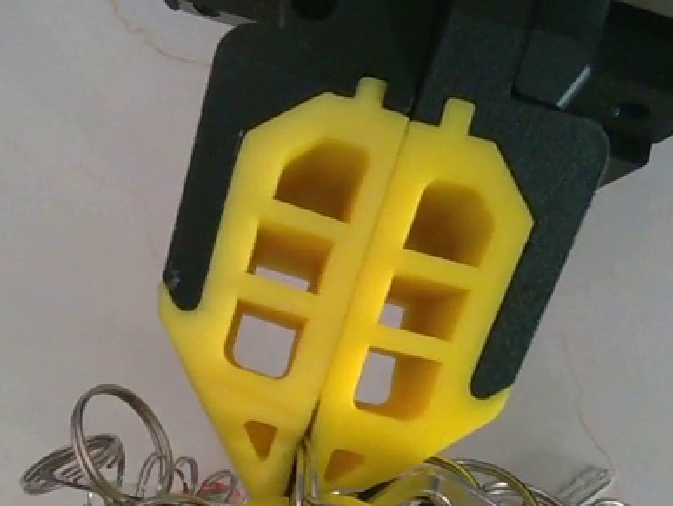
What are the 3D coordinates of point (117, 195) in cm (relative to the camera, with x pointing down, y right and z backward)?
(-2.9, -11.1, -34.1)

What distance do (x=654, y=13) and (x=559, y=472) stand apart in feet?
0.619

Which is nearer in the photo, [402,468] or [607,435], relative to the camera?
[402,468]

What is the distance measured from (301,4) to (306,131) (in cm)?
1.8

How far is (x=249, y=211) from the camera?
9.1cm

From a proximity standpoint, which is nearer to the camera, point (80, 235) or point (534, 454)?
point (534, 454)

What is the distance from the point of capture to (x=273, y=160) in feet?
0.297

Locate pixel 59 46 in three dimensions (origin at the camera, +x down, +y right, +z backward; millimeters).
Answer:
(-120, -161, -389)

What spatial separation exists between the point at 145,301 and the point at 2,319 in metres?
0.079

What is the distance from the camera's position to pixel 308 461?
96mm

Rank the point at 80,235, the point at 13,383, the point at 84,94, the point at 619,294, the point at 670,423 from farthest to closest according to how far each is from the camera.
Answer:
the point at 84,94 > the point at 80,235 > the point at 13,383 > the point at 619,294 > the point at 670,423

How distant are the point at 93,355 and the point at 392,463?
0.803 ft

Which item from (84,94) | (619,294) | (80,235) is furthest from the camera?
(84,94)

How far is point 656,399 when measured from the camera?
25.4 centimetres

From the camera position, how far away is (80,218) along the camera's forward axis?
1.118 feet

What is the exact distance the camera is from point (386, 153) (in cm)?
9.0

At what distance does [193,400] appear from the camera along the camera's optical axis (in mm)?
291

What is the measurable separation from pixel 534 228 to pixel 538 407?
7.34 inches

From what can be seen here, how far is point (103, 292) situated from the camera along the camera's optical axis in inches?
12.66

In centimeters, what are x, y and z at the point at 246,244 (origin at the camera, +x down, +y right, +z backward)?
(-0.1, -1.2, -9.2)

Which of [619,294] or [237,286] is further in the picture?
[619,294]

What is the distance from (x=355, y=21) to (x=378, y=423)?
55mm

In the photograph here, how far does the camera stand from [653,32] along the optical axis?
11.0 centimetres
